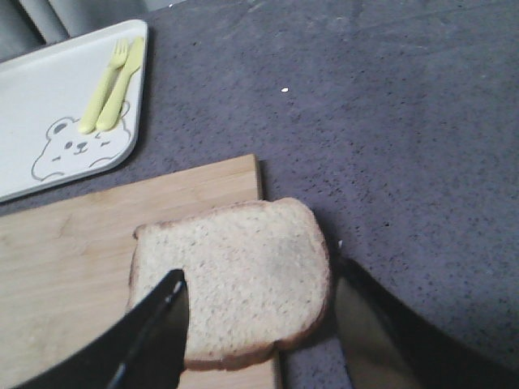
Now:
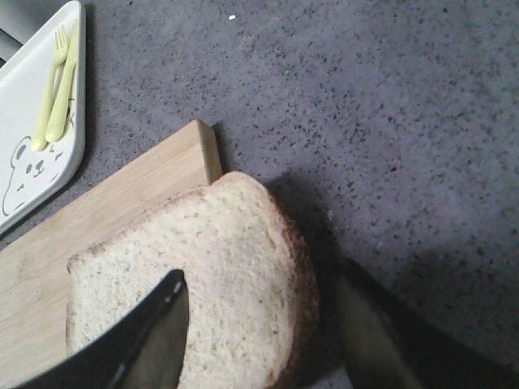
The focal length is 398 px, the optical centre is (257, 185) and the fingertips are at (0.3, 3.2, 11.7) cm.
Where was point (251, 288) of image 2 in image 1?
[295, 272]
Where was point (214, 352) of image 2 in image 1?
[263, 307]
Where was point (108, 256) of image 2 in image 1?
[175, 231]
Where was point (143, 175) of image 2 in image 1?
[201, 181]
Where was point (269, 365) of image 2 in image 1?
[303, 319]
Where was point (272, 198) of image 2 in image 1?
[316, 221]
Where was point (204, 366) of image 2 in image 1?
[254, 315]
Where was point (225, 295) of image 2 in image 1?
[274, 273]
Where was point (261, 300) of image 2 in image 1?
[302, 281]
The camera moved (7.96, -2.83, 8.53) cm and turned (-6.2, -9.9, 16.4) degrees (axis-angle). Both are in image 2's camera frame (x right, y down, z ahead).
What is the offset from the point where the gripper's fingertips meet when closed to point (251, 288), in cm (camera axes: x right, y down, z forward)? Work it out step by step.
In image 1: (295, 272)
Lens distortion: small
Without the rotation = (295, 272) rotated by (6.2, 9.9, -16.4) degrees = (382, 206)
Disparity in x = 382 - 251 = 131 px
Pixels from centre = 382 - 257 = 125 px
Depth = (focal length * move right - pixels from centre * move ahead) / disparity = (398 * 7.96 - 125 * 8.53) / 131 = (3168.08 - 1066.25) / 131 = 2101.83 / 131 = 16.0 cm
Right of the camera = (x - centre x) * depth / focal length = (251 - 257) * 16.0 / 398 = -0.2 cm
Down from the camera = (y - centre y) * depth / focal length = (288 - 185) * 16.0 / 398 = 4.1 cm
From the fingertips = (right, down, depth) - fingertips = (-0.2, 4.1, 16.0) - (0.3, 3.2, 11.7) = (-0.5, 0.9, 4.3) cm
If I closed now, would that point be between the fingertips? no
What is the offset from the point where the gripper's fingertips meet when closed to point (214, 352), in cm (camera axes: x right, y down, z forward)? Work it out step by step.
In image 1: (263, 307)
Lens distortion: small
Without the rotation = (263, 307) rotated by (6.2, 9.9, -16.4) degrees = (359, 248)
Disparity in x = 359 - 214 = 145 px
Pixels from centre = 359 - 257 = 102 px
Depth = (focal length * move right - pixels from centre * move ahead) / disparity = (398 * 7.96 - 102 * 8.53) / 145 = (3168.08 - 870.06) / 145 = 2298.02 / 145 = 15.8 cm
Right of the camera = (x - centre x) * depth / focal length = (214 - 257) * 15.8 / 398 = -1.7 cm
Down from the camera = (y - centre y) * depth / focal length = (352 - 185) * 15.8 / 398 = 6.6 cm
From the fingertips = (right, down, depth) - fingertips = (-1.7, 6.6, 15.8) - (0.3, 3.2, 11.7) = (-2.0, 3.4, 4.1) cm
If I closed now, would that point be between the fingertips? no
